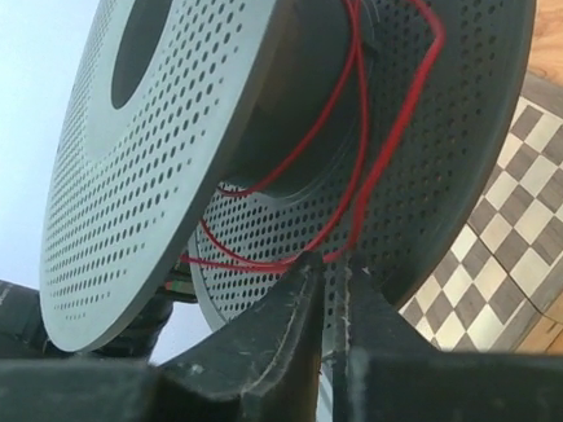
Operator question: is the spool @ <194, 84> on the right of the gripper?
no
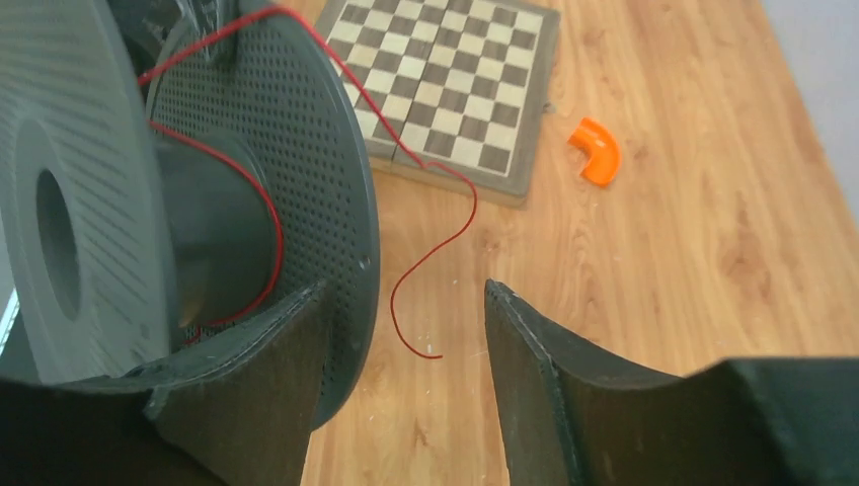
Operator question: is the perforated flange @ <335, 203> on the right of the gripper?
no
